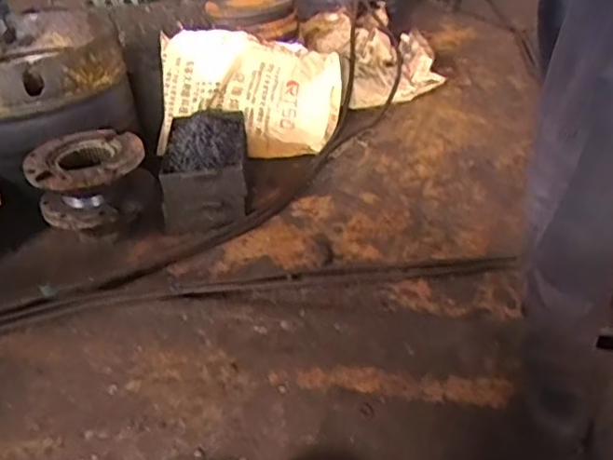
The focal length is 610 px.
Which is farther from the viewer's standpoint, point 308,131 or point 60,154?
point 308,131

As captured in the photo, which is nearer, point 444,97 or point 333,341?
point 333,341

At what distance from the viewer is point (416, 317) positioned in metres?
1.233

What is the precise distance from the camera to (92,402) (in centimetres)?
108.1

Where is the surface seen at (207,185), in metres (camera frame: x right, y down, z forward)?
(-0.243, -0.109, 1.502)

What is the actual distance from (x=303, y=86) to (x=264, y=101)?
13.9 cm

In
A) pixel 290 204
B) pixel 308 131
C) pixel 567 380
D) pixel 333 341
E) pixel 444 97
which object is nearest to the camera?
pixel 567 380

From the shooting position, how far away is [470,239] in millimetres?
1481

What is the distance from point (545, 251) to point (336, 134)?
125.1 centimetres

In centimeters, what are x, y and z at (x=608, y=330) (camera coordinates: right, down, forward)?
(58.4, 19.4, 118.3)

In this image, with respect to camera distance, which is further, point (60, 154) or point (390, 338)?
point (60, 154)

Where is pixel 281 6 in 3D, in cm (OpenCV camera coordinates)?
(-7.8, -70.6, 193.5)

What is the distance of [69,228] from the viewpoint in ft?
4.888

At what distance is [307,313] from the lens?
4.065ft

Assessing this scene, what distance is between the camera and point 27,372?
3.808ft

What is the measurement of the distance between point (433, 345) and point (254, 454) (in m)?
0.387

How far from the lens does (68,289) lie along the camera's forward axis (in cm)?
137.6

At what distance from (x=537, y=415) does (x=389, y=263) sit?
51.6 cm

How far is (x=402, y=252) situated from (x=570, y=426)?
0.564m

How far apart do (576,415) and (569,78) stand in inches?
21.11

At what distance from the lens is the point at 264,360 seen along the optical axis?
3.783 ft

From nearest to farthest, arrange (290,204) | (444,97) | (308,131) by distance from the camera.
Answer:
(290,204), (308,131), (444,97)

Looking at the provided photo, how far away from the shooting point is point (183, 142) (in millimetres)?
1571
